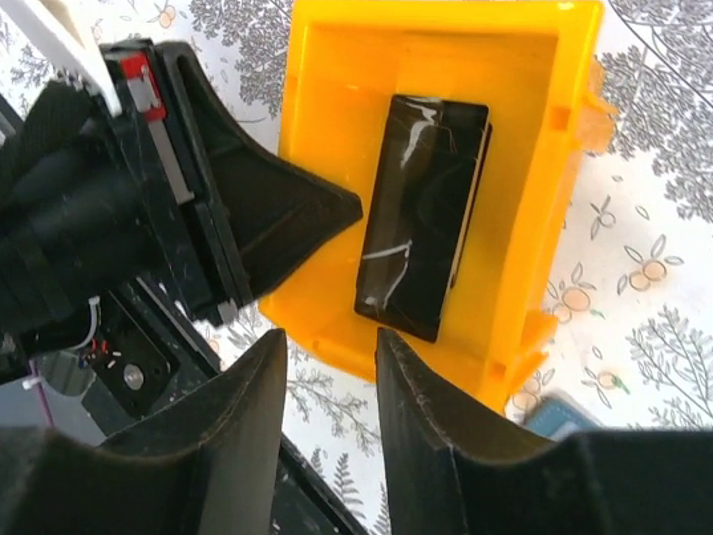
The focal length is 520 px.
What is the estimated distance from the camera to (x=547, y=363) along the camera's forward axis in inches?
10.77

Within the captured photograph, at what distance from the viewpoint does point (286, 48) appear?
12.22 inches

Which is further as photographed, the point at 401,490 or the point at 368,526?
the point at 368,526

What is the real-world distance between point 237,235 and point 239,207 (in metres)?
0.01

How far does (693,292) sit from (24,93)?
0.48 meters

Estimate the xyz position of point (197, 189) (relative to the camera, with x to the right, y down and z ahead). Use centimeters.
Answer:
(-5.5, -2.7, 17.8)

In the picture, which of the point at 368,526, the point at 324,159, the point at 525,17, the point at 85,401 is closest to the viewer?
the point at 525,17

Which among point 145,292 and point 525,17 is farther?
point 145,292

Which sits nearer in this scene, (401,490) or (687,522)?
(687,522)

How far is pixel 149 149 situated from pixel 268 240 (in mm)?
72

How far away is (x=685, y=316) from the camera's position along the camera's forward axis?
0.24 metres

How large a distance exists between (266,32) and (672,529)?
0.33 m

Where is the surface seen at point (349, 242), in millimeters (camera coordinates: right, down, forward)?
(-4, -13, 281)

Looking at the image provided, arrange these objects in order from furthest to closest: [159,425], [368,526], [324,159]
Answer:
[368,526], [324,159], [159,425]

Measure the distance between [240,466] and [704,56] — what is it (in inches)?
10.08

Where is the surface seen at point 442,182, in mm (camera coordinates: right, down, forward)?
(43, -42, 263)

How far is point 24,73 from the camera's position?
0.41 m

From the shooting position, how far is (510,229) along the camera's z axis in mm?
255

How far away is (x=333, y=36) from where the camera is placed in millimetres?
220

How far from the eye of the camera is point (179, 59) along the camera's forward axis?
16.2 cm

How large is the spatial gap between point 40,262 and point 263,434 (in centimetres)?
10.3

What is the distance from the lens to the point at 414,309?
0.913 ft

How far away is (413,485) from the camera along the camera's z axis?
81 mm
